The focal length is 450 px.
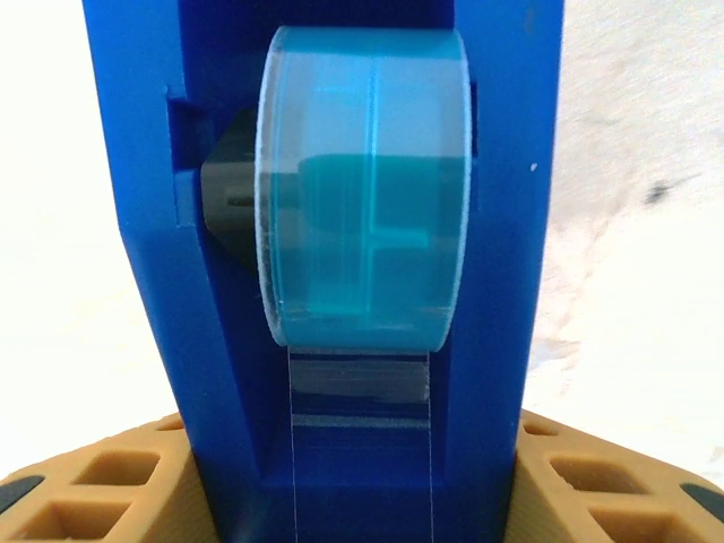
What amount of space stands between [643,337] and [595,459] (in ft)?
0.290

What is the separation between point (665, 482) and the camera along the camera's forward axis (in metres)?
0.063

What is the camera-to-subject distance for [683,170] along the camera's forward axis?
13.5 centimetres

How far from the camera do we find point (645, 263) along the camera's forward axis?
0.139 meters

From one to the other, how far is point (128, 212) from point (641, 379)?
0.156 m

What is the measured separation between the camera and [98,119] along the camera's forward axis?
0.155 metres

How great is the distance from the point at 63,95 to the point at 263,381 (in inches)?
5.71

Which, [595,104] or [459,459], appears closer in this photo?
[459,459]

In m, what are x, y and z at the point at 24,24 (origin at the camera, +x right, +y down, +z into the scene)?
(-0.117, -0.085, 0.155)

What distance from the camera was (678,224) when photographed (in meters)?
0.137

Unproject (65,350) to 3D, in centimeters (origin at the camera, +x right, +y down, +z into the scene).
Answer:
(-11.1, 3.1, 16.7)

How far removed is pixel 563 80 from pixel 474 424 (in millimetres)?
118

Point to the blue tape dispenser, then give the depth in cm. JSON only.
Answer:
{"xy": [148, 284], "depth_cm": 5.8}

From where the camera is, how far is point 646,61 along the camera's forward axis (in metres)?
0.133

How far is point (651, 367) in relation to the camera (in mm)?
143

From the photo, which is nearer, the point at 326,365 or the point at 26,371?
the point at 326,365

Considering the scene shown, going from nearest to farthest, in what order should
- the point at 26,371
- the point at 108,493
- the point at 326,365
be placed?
the point at 108,493 < the point at 326,365 < the point at 26,371

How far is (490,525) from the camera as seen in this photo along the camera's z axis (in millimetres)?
72
